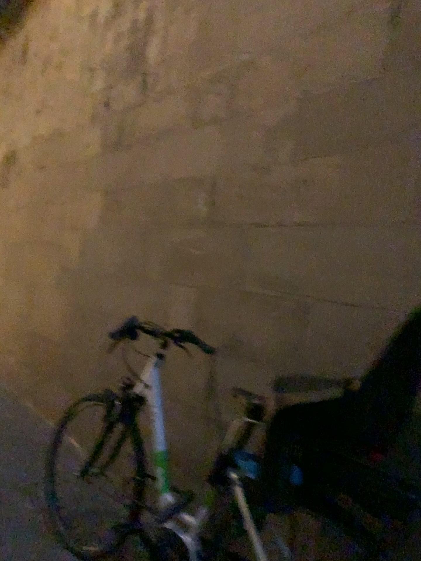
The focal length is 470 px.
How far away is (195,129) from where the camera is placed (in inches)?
98.1

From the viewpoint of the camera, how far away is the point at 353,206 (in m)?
1.70

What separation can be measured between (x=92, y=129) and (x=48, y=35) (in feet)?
5.39

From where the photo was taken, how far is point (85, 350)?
10.3ft

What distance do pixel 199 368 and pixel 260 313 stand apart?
0.48 meters

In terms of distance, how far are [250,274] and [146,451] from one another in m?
1.11

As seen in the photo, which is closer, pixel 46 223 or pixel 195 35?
pixel 195 35

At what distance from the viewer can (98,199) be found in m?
3.24

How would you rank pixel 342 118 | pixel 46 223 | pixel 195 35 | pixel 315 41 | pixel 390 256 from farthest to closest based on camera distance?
pixel 46 223
pixel 195 35
pixel 315 41
pixel 342 118
pixel 390 256

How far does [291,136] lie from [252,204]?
335 mm

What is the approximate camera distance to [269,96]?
82.4 inches

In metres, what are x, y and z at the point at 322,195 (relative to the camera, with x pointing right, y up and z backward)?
(0.44, 0.31, -1.81)

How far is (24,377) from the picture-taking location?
3953 millimetres

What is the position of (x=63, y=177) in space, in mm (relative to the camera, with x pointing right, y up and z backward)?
(-1171, 777, -3758)

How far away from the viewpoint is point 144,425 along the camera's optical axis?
250 cm

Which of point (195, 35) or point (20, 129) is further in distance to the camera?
point (20, 129)

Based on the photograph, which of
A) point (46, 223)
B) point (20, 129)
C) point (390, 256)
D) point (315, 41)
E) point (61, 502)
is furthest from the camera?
point (20, 129)

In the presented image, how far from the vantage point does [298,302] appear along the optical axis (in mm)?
1844

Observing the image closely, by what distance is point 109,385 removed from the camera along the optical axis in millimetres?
2842

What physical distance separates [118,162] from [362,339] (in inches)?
82.4

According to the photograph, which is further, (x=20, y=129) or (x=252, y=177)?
(x=20, y=129)

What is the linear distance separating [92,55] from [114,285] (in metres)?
1.90

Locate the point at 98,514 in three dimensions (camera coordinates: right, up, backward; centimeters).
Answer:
(-55, -120, -234)
